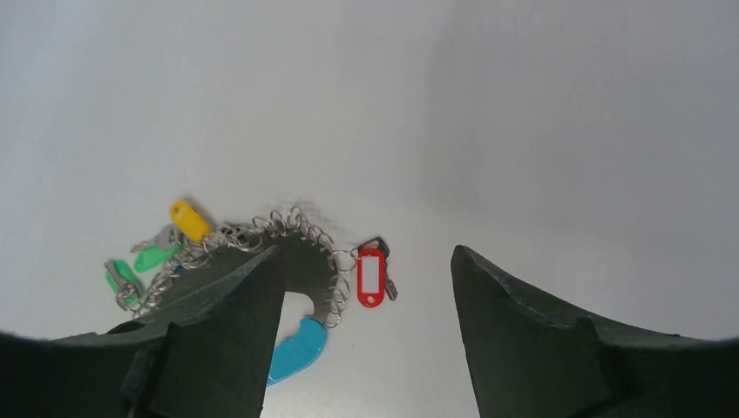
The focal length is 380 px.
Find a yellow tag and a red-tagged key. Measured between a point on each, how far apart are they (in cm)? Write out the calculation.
Yellow tag: pixel (188, 221), depth: about 33.3 cm
Red-tagged key: pixel (370, 259), depth: about 30.7 cm
Difference across the image: about 16.6 cm
Depth difference = 33.3 - 30.7 = 2.6 cm
Total distance = sqrt(difference across the image^2 + depth difference^2) = sqrt(16.6^2 + 2.6^2) = 16.8 cm
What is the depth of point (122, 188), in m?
0.361
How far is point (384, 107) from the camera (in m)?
0.337
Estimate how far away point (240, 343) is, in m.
0.100
